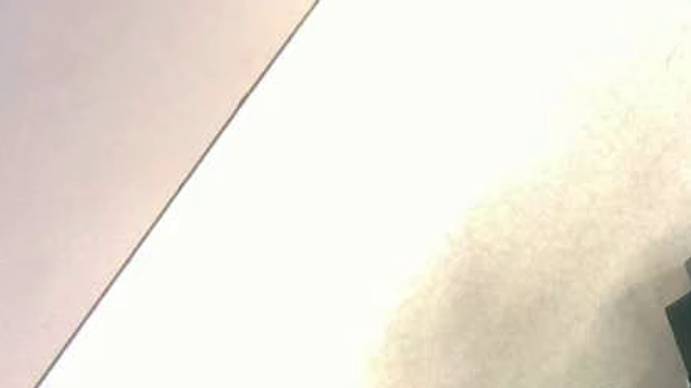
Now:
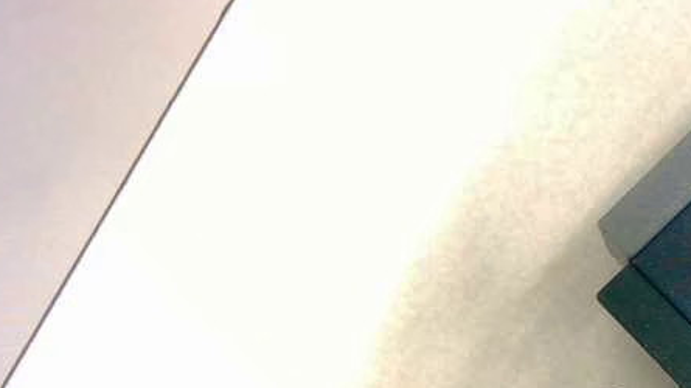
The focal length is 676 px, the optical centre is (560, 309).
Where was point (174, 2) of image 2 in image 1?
[229, 106]
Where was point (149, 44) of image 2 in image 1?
[201, 144]
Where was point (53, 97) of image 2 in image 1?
[105, 187]
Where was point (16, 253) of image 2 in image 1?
[52, 333]
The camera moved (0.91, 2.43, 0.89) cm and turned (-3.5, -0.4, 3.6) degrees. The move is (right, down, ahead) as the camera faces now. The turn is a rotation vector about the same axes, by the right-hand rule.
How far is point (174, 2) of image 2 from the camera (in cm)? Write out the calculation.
Match in image 1: (229, 106)
Lens distortion: small
Without the rotation = (229, 106) rotated by (3.5, 0.4, -3.6) degrees = (215, 83)
Shift in y = 83 - 2 = 81 px
Pixels from centre = 83 - 309 = -226 px
Depth = (focal length × move down - pixels from centre × move ahead) / shift = (676 × 2.43 - (-226) × 0.89) / 81 = (1642.68 - (-201.14)) / 81 = 1843.82 / 81 = 22.8 cm
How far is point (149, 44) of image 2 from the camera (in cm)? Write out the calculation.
Match in image 1: (201, 144)
Lens distortion: small
Without the rotation = (201, 144) rotated by (3.5, 0.4, -3.6) degrees = (190, 123)
Shift in y = 123 - 44 = 79 px
Pixels from centre = 123 - 309 = -186 px
Depth = (focal length × move down - pixels from centre × move ahead) / shift = (676 × 2.43 - (-186) × 0.89) / 79 = (1642.68 - (-165.54)) / 79 = 1808.22 / 79 = 22.9 cm
